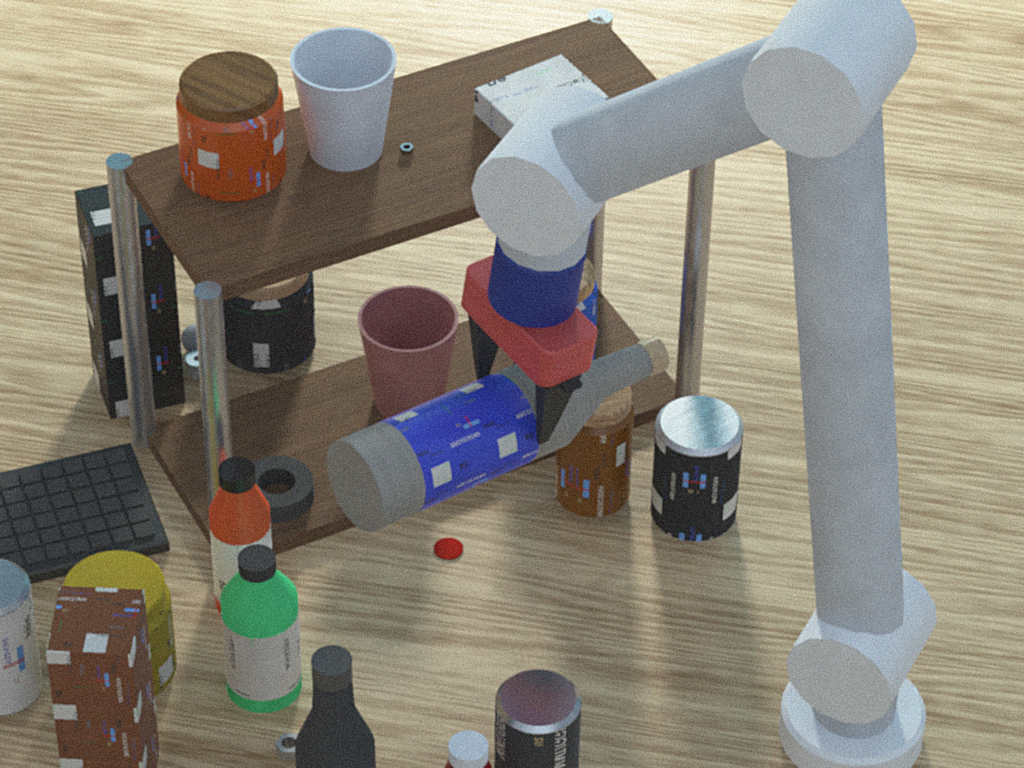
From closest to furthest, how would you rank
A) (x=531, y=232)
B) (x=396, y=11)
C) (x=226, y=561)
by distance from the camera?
(x=531, y=232), (x=226, y=561), (x=396, y=11)

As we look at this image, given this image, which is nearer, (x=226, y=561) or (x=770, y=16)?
(x=226, y=561)

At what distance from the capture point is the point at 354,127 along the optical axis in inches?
100.71

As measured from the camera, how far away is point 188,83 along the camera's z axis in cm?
252.3

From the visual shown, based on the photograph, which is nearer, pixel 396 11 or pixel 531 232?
pixel 531 232

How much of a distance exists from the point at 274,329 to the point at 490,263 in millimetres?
427

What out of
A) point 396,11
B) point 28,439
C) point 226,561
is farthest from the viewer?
point 396,11

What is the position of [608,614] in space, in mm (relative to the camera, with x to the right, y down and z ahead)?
(81, 193, 2668)

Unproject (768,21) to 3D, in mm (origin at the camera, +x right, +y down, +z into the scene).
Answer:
(264, -374, 3288)

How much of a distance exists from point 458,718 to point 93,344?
1.693 ft

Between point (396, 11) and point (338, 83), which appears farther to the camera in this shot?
point (396, 11)

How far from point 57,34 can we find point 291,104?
26.9cm

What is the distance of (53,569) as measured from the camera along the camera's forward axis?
2.68 meters

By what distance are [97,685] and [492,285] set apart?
1.388 ft

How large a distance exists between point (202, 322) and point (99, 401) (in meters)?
0.39

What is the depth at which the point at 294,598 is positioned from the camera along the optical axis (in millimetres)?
2530

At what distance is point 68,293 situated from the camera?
296.1cm

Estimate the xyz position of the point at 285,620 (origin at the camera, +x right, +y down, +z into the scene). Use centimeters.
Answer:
(-17.9, 18.7, 252.2)

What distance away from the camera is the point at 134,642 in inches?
93.91

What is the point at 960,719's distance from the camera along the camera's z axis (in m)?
2.59

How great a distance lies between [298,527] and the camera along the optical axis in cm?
271.7

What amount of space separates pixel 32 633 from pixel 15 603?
0.05 m

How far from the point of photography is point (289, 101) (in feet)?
10.43
